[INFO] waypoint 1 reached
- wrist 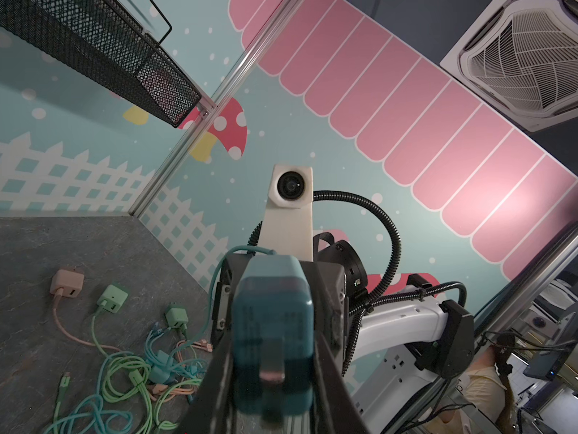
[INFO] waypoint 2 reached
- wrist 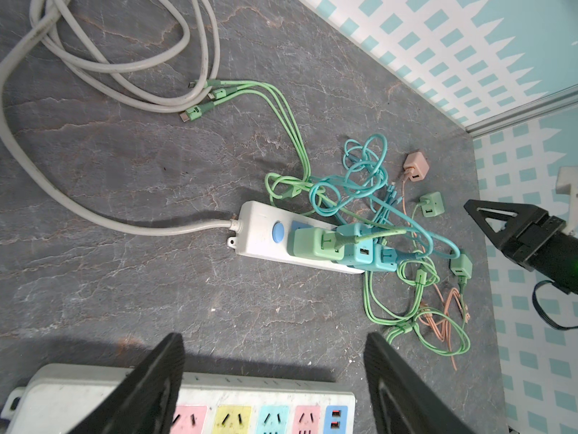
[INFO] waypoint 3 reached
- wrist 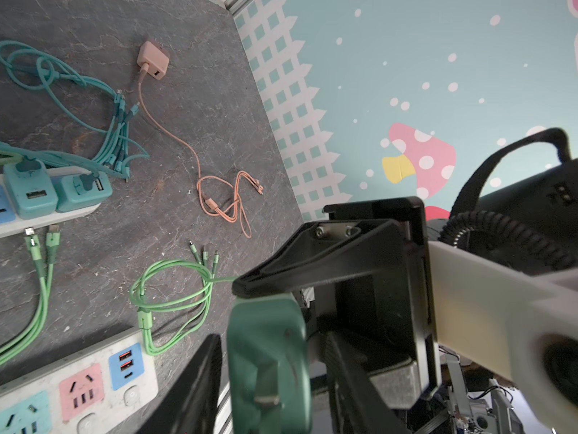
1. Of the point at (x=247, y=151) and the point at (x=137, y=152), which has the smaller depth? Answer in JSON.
{"value": "point at (x=137, y=152)"}
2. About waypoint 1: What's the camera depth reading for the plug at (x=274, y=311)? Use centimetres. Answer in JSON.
{"value_cm": 7.6}
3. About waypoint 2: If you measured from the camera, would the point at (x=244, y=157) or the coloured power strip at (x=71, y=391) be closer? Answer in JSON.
{"value": "coloured power strip at (x=71, y=391)"}
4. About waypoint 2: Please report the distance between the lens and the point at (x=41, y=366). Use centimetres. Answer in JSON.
{"value_cm": 16.2}
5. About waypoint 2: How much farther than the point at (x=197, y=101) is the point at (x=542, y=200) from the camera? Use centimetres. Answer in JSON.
{"value_cm": 39.8}
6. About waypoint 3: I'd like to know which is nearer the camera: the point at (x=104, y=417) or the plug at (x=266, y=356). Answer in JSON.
{"value": "plug at (x=266, y=356)"}
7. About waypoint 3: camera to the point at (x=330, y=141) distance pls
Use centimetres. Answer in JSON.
{"value_cm": 71.1}
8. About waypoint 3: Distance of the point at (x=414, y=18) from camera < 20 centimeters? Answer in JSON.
{"value": false}
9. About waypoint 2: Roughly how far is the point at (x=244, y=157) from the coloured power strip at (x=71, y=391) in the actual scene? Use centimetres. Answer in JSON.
{"value_cm": 23.1}
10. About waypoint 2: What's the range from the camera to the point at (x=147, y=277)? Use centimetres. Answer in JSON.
{"value_cm": 20.7}
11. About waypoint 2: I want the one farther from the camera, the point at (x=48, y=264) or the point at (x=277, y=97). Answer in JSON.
{"value": "point at (x=277, y=97)"}
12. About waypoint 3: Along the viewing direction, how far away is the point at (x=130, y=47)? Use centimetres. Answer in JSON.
{"value_cm": 37.0}
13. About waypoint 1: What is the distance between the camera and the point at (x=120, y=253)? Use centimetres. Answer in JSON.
{"value_cm": 59.7}
